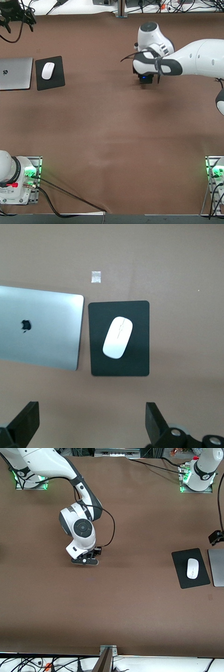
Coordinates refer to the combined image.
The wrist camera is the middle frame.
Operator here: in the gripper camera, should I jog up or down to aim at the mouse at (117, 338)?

Up

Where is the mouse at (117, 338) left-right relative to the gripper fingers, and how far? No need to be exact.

Right 5 centimeters

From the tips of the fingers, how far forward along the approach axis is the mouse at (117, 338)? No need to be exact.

33 centimeters

